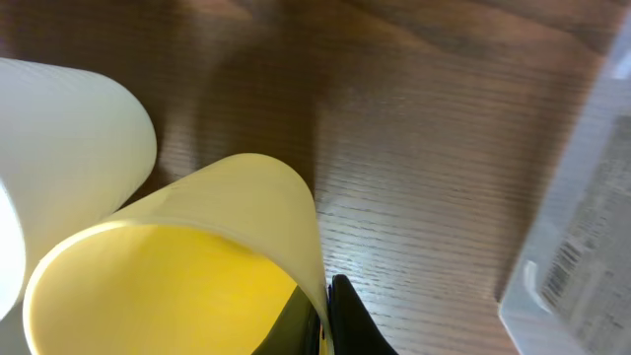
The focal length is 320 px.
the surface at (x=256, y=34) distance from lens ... 13 centimeters.
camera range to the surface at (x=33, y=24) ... 13 centimeters.
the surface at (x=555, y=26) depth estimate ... 13 centimeters.
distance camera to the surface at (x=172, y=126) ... 15 centimeters.
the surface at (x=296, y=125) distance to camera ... 14 centimeters.
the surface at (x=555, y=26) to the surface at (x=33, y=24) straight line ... 22 centimeters.
